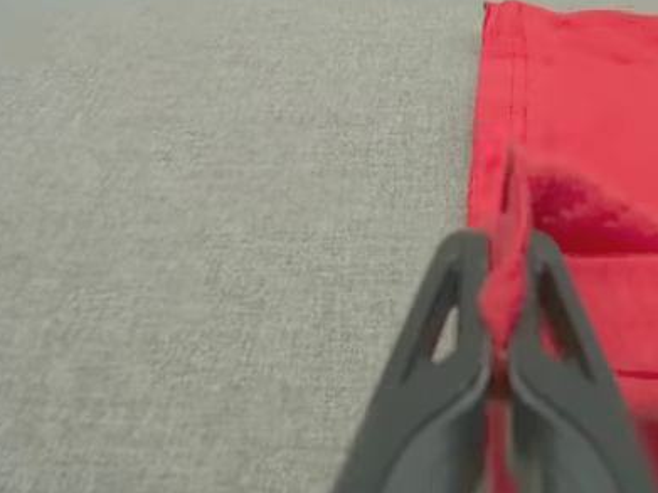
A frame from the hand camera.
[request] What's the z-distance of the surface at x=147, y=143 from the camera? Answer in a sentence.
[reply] From where the picture was taken, the surface at x=147, y=143 is about 0.303 m away.
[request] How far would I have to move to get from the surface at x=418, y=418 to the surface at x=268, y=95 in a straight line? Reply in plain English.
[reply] Straight-line distance, the surface at x=418, y=418 to the surface at x=268, y=95: 0.255 m.
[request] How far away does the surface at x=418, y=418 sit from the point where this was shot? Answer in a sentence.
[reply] The camera is separated from the surface at x=418, y=418 by 0.077 m.
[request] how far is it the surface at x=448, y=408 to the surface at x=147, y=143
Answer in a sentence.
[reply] The real-world distance between the surface at x=448, y=408 and the surface at x=147, y=143 is approximately 0.243 m.
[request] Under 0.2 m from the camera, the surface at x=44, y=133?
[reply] no
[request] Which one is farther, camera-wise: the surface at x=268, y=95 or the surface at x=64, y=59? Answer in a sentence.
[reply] Of the surface at x=268, y=95 and the surface at x=64, y=59, the one with the larger depth is the surface at x=64, y=59.
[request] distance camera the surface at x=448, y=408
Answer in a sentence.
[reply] In this image, the depth of the surface at x=448, y=408 is roughly 0.078 m.
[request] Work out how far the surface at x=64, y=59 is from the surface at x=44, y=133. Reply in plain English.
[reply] Straight-line distance, the surface at x=64, y=59 to the surface at x=44, y=133: 0.064 m.
